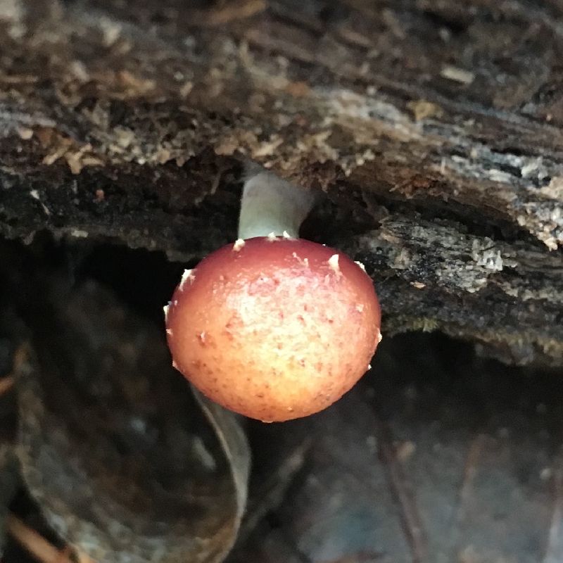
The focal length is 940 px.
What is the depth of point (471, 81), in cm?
11.0
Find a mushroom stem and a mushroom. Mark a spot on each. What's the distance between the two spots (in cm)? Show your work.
Mushroom stem: at (272, 206), depth ≈ 13.7 cm
Mushroom: at (274, 312), depth ≈ 11.9 cm
Difference in the image plane ≈ 1.5 cm
Depth difference = 13.7 − 11.9 = 1.8 cm
Total distance = √(difference in the image plane² + depth difference²) = √(1.5² + 1.8²) = 2.3 cm
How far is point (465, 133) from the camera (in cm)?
11.7
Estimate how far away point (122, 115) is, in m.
0.12
